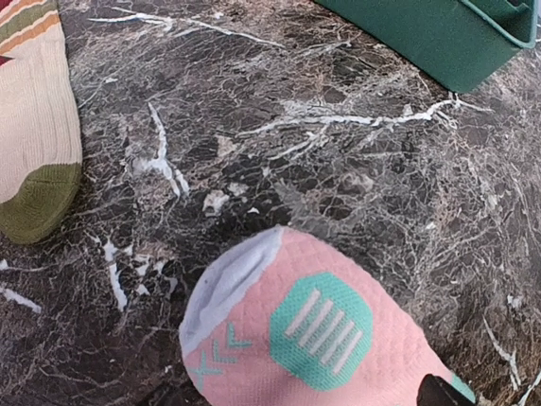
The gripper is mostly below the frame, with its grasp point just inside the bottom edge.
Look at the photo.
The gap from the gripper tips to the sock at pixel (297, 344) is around 4.1 cm.
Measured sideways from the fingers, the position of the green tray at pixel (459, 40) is 11.7 cm right.
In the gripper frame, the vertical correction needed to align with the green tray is 13.3 cm up.
